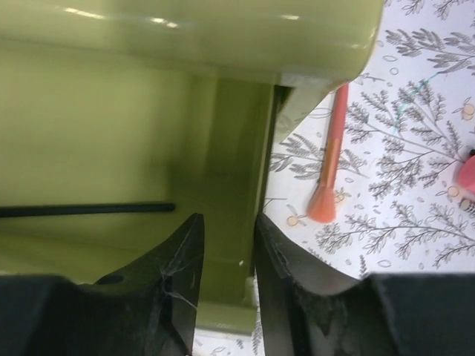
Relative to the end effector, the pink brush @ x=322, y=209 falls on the right.
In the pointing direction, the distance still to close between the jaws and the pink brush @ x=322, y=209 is 6.8 centimeters.
